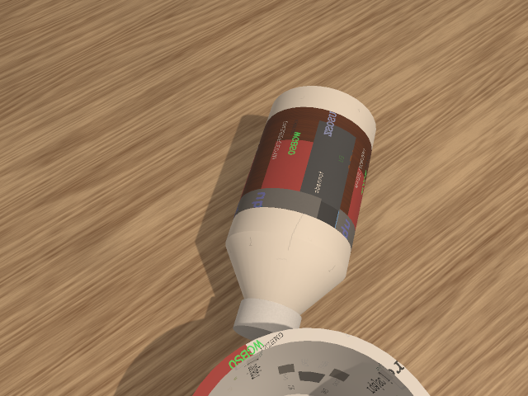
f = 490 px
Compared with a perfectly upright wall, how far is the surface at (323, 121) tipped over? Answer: 84 deg
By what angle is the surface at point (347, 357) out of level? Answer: 88 deg
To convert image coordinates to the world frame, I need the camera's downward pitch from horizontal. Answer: 61 deg
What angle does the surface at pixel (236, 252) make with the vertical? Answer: 23 deg
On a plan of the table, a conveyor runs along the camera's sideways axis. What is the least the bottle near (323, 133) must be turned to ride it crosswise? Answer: 17 deg
